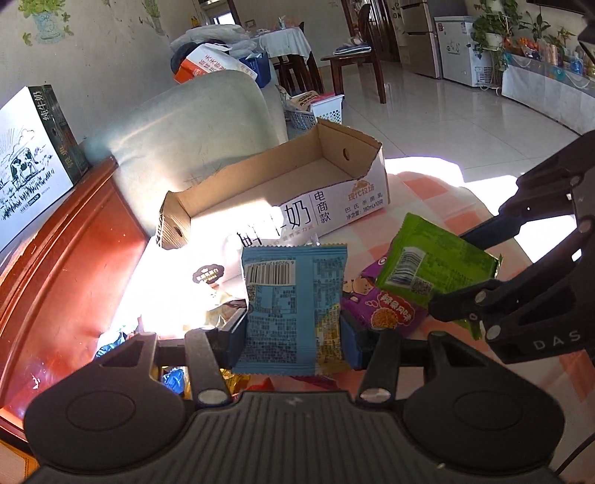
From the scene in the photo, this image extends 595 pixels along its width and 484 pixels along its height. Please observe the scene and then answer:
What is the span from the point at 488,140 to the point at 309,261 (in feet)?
4.799

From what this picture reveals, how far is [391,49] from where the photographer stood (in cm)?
326.7

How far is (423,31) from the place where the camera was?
198.6 centimetres

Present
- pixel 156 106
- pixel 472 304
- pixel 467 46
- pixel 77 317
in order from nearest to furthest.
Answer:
pixel 472 304, pixel 77 317, pixel 156 106, pixel 467 46

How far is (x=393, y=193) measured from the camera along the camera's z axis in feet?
1.228

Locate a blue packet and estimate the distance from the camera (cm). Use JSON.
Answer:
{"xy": [294, 309], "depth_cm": 14.9}

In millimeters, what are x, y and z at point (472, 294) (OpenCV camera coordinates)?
(92, 22, 121)

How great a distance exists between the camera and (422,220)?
0.590 ft

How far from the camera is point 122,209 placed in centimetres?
44.1

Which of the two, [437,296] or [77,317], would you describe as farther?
[77,317]

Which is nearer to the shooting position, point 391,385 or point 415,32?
point 391,385

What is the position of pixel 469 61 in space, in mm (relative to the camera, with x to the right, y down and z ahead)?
(1567, -1684, 1657)

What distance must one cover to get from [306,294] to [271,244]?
0.174 meters

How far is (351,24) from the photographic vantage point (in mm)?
3318

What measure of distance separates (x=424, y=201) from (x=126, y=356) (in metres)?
0.379

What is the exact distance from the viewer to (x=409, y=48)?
96.10 inches

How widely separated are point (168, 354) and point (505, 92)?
2626 millimetres

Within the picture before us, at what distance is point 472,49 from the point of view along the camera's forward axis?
1547mm
